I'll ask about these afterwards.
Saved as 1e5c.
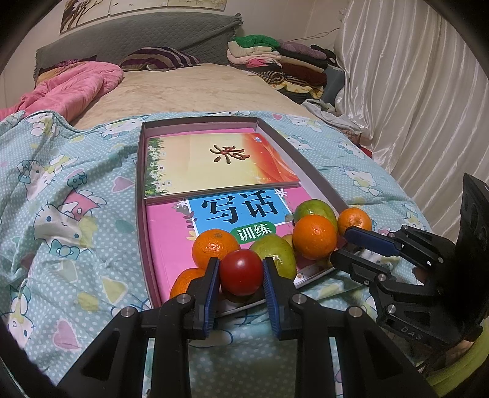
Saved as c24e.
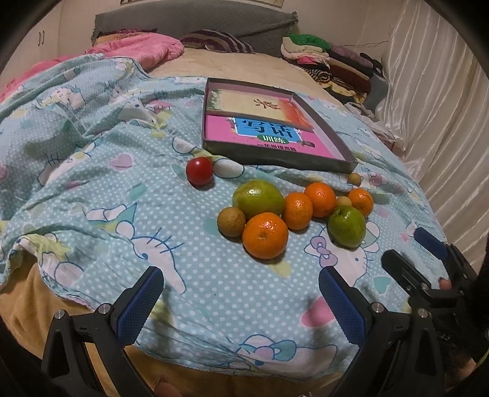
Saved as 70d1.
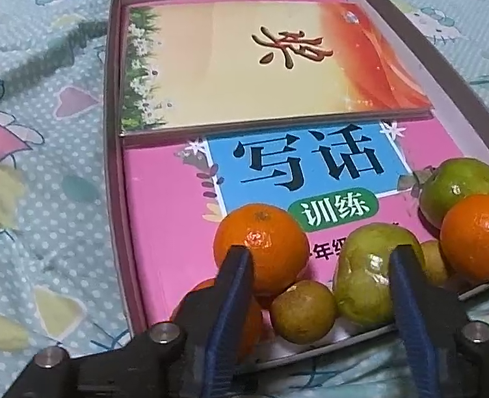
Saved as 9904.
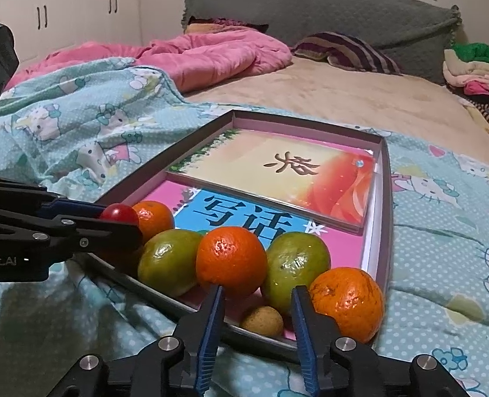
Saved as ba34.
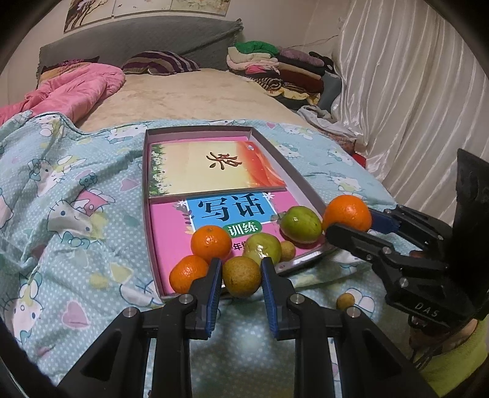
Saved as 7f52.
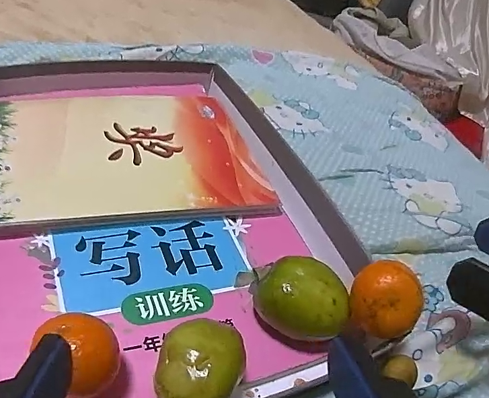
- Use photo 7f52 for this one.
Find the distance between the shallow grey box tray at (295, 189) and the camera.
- 30.3 cm
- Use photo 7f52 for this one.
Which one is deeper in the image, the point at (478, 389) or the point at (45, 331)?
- the point at (478, 389)
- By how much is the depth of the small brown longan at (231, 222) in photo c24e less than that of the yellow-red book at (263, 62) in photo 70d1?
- 10.1 cm
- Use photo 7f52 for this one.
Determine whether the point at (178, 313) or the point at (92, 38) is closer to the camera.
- the point at (178, 313)
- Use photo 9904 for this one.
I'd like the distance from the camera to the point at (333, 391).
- 5.8 cm
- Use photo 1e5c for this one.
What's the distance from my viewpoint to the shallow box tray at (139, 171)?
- 18.9 cm
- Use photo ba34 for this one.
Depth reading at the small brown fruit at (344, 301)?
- 17.5 cm
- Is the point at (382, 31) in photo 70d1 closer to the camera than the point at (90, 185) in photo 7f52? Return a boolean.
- false
